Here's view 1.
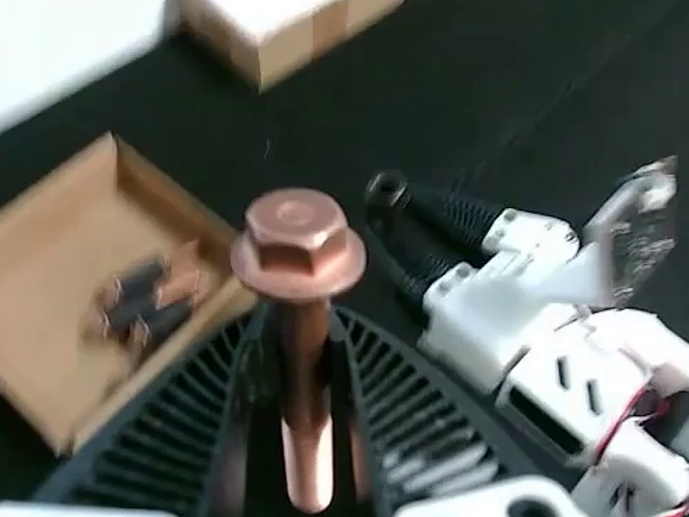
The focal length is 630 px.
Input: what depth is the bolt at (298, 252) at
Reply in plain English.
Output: The photo places the bolt at (298, 252) at a depth of 10.4 cm.
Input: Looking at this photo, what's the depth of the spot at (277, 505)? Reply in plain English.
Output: Looking through the camera, the spot at (277, 505) is about 39.6 cm away.
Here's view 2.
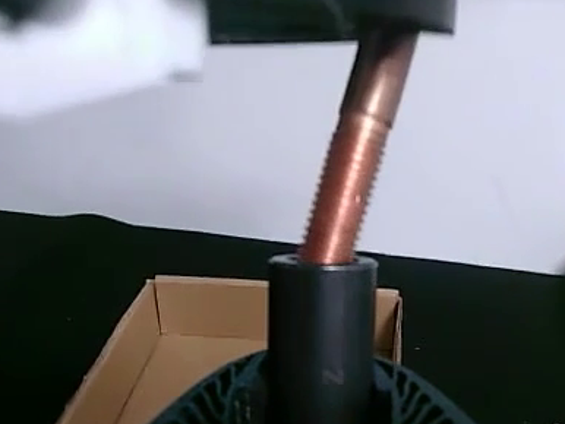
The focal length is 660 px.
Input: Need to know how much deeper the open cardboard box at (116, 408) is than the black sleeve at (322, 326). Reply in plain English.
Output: The distance from the camera to the open cardboard box at (116, 408) exceeds that to the black sleeve at (322, 326) by 25.7 cm.
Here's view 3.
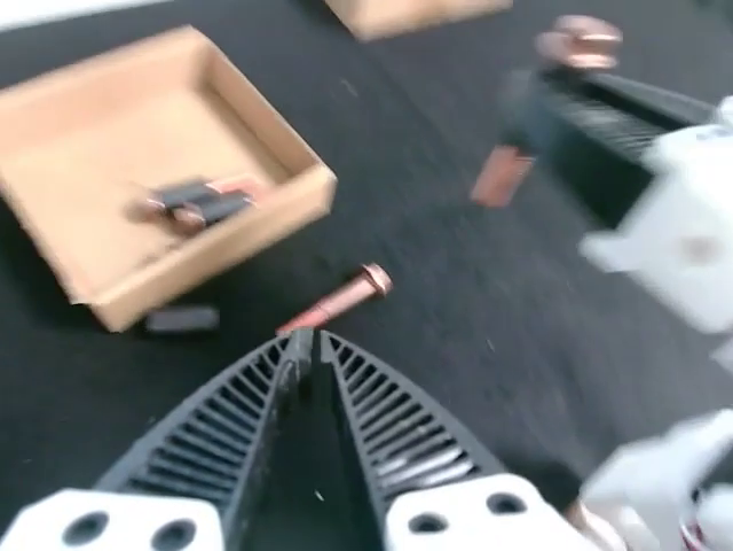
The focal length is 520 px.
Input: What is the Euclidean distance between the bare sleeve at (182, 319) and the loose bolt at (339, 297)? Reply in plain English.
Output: The segment joining the bare sleeve at (182, 319) and the loose bolt at (339, 297) has a length of 9.6 cm.
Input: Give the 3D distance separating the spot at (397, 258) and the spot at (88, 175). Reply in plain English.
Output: Measured in 3D, the distance from the spot at (397, 258) to the spot at (88, 175) is 21.7 cm.
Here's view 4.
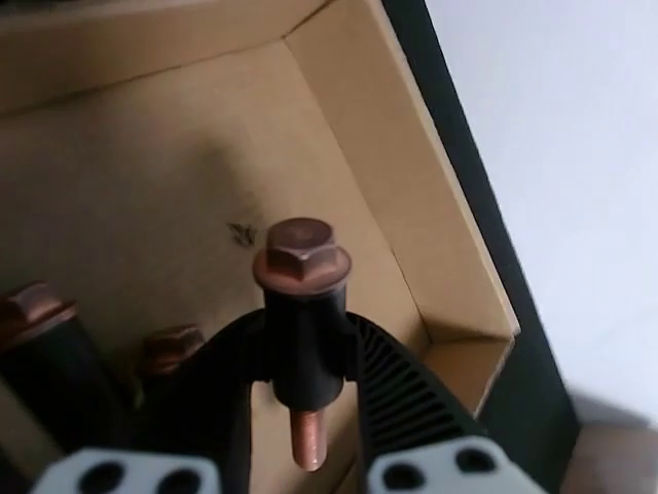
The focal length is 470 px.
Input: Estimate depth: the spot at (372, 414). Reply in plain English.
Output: The depth at the spot at (372, 414) is 9.2 cm.
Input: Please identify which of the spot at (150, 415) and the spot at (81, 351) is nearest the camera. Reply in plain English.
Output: Measured from the camera, the closer of the spot at (150, 415) and the spot at (81, 351) is the spot at (150, 415).
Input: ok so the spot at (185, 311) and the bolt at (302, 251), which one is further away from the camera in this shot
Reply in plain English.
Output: Out of the spot at (185, 311) and the bolt at (302, 251), the one further from the camera is the spot at (185, 311).
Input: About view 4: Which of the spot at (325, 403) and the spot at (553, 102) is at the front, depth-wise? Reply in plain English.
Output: Of the spot at (553, 102) and the spot at (325, 403), the one nearer the lens is the spot at (325, 403).
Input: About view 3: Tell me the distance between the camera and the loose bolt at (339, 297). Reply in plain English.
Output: Along the camera's viewing axis, the loose bolt at (339, 297) is 33.3 cm out.
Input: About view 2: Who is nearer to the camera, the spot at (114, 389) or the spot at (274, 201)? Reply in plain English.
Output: Between the spot at (114, 389) and the spot at (274, 201), the one more in the foreground is the spot at (114, 389).
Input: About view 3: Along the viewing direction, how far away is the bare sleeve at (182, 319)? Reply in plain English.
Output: The bare sleeve at (182, 319) appears at a camera distance of 31.0 cm.
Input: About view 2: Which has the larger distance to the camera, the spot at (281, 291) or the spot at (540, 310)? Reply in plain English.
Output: Of the two, the spot at (281, 291) and the spot at (540, 310), the farther is the spot at (540, 310).
